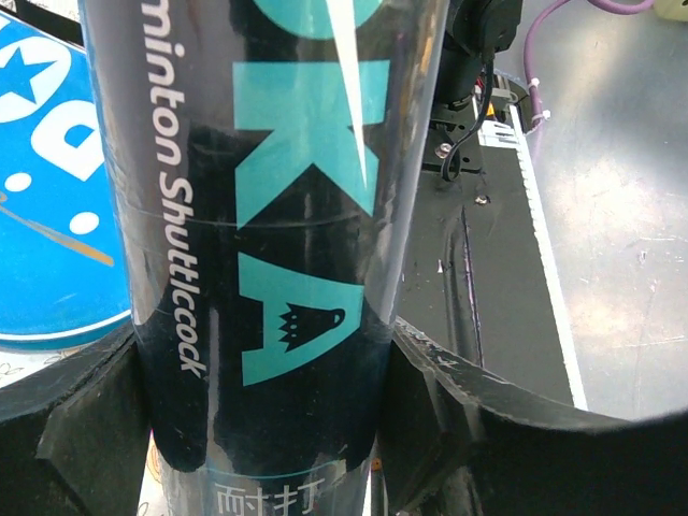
The Euclidean distance from the gripper fingertips to the tube at 261,94 is 9.6 centimetres.
